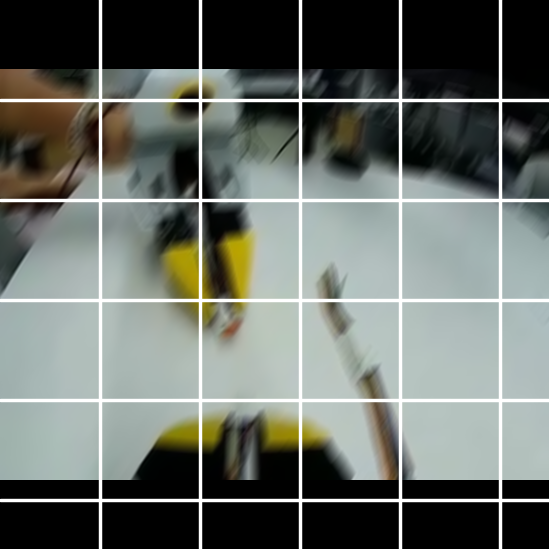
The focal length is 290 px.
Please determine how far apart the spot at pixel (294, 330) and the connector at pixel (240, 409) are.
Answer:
I'd say 7 centimetres.
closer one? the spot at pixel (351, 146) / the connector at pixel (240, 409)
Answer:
Going with the connector at pixel (240, 409).
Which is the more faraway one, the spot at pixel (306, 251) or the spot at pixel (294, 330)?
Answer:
The spot at pixel (306, 251).
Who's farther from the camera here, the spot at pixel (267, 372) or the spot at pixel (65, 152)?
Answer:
The spot at pixel (65, 152), I'd say.
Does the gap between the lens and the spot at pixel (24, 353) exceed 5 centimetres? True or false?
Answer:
true
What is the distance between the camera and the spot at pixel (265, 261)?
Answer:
24 centimetres, roughly.
